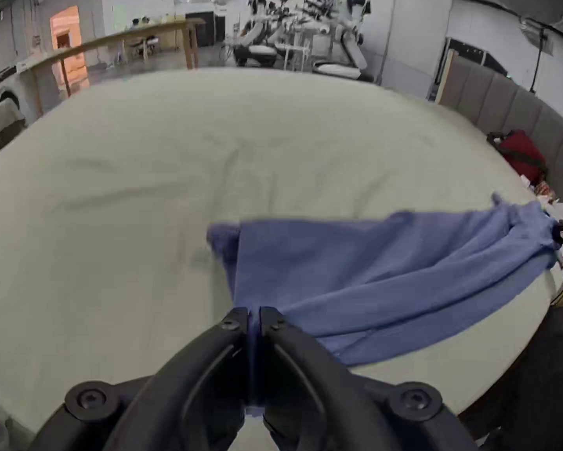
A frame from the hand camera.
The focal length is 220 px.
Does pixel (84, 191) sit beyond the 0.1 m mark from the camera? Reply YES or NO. YES.
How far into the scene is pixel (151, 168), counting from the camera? 0.259 m.
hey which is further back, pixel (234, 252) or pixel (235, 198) Pixel (235, 198).
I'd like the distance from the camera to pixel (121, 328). 0.127 m.
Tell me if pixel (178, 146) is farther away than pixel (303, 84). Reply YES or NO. NO.
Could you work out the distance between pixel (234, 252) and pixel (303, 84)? 0.725 m.
